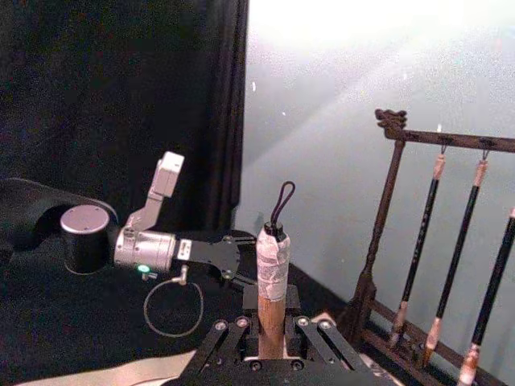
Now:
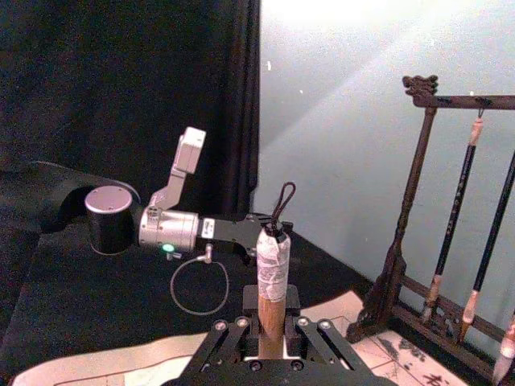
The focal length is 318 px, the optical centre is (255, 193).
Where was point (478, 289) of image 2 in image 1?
[440, 316]
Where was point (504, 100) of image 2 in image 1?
[462, 139]
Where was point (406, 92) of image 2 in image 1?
[378, 124]
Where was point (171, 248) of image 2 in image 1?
[147, 269]
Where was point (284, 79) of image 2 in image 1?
[268, 100]
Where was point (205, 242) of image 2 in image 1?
[181, 263]
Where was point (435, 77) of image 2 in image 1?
[404, 112]
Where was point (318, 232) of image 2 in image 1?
[296, 252]
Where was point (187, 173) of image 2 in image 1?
[164, 196]
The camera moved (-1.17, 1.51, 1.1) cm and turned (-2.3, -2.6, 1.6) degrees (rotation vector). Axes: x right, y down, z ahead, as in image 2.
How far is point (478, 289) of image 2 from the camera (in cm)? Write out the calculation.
In image 1: (440, 316)
Lens distortion: small
With the camera's turn undone = (440, 316) rotated by (2.3, 2.6, -1.6) degrees = (460, 299)
Parallax in x = 460 - 478 = -18 px
Pixels from centre = 460 - 255 = 205 px
Depth = (focal length * move right - pixels from centre * move ahead) / parallax = (318 * (-1.17) - 205 * 1.1) / (-18) = (-372.06 - 225.5) / (-18) = -597.56 / (-18) = 33.2 cm
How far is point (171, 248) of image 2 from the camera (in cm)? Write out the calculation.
In image 1: (147, 269)
Lens distortion: small
With the camera's turn undone = (147, 269) rotated by (2.3, 2.6, -1.6) degrees = (166, 257)
Parallax in y = 257 - 248 = 9 px, too small to triangulate
Estimated depth ≈ 44.5 cm
